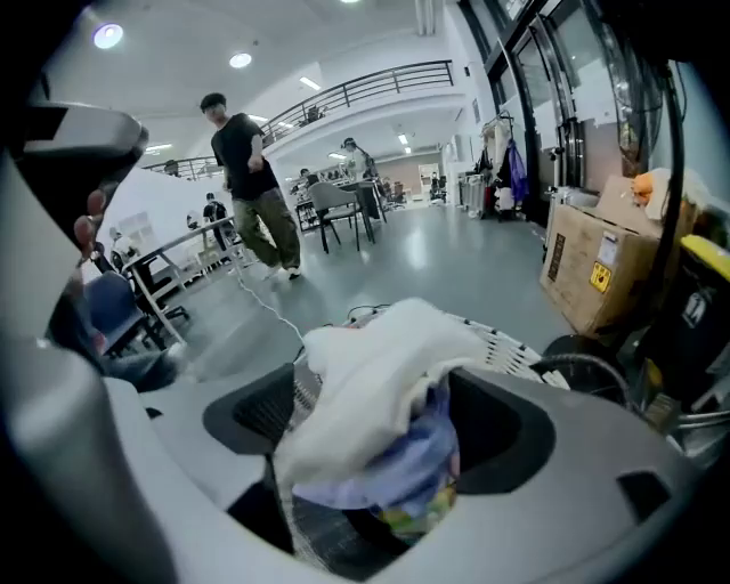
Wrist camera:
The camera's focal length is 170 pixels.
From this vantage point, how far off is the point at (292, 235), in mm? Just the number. 1525
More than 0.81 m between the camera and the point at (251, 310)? yes
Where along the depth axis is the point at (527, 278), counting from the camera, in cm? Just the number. 86.8
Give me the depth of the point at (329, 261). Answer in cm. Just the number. 186.3
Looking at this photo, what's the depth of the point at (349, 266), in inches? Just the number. 63.3
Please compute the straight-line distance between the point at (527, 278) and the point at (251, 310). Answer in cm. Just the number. 206.4
